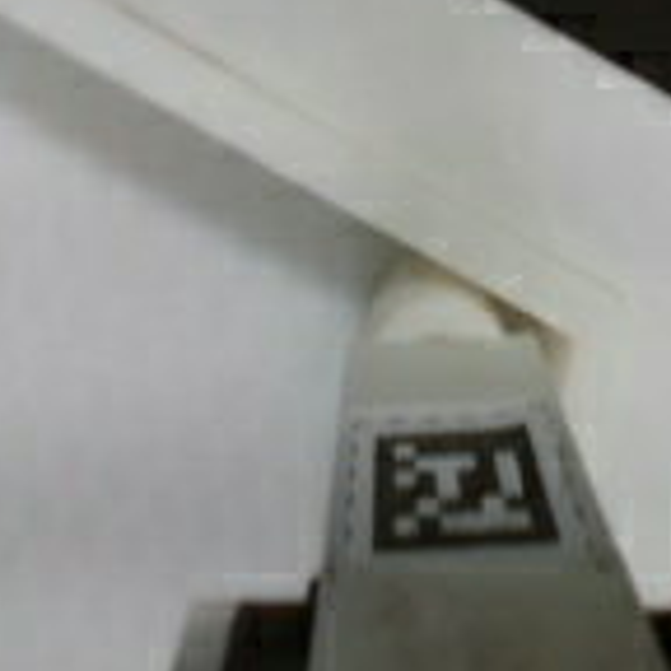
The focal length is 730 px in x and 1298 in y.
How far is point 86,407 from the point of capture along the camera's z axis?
6.48 inches

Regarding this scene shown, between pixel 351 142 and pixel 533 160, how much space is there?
0.101ft

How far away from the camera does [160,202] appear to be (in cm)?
15.6

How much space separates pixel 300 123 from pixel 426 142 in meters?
0.021

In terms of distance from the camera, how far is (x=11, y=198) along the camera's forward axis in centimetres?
15.9

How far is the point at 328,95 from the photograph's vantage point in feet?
0.405

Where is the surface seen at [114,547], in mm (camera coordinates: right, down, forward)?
(-48, 26, 169)

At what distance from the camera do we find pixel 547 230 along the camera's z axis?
0.402 ft

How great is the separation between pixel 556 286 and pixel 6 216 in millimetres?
112

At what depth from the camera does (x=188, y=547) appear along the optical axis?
0.547 ft

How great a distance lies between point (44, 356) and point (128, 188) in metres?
0.028

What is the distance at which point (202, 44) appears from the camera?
0.408ft

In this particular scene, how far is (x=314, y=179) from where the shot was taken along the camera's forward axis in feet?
0.412

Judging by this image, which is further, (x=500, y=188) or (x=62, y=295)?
(x=62, y=295)

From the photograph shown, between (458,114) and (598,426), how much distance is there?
4.0 centimetres

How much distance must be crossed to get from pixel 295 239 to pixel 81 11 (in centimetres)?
4.8

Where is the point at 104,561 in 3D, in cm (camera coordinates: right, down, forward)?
(-5.0, 2.7, 16.9)

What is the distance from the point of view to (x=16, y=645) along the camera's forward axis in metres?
0.174

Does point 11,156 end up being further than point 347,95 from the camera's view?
Yes

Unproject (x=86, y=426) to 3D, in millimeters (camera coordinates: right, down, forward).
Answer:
(-53, 11, 165)

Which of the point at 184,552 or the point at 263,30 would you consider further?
the point at 184,552
